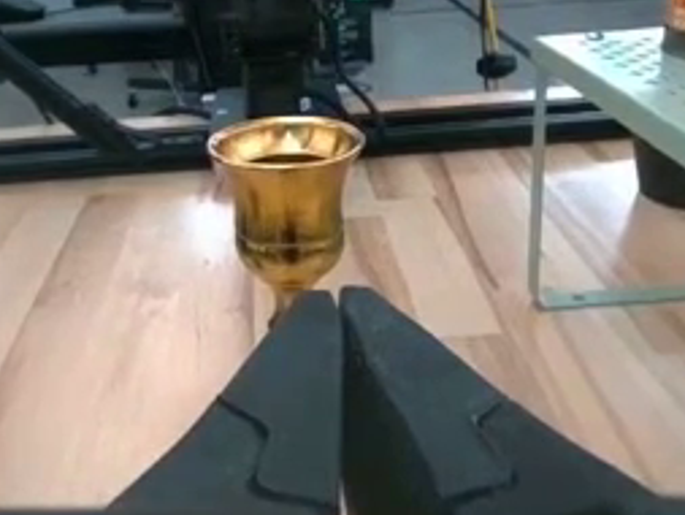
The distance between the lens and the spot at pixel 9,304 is 53.6 cm.
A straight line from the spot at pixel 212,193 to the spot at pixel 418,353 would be 61.9 cm long.
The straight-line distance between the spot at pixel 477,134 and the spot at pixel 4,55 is 41.2 cm.
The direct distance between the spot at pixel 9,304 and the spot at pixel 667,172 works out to 45.6 cm.
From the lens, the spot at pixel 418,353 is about 8.7 cm away.
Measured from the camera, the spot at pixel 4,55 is 71.4 cm away.
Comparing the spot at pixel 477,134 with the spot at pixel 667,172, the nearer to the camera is the spot at pixel 667,172.
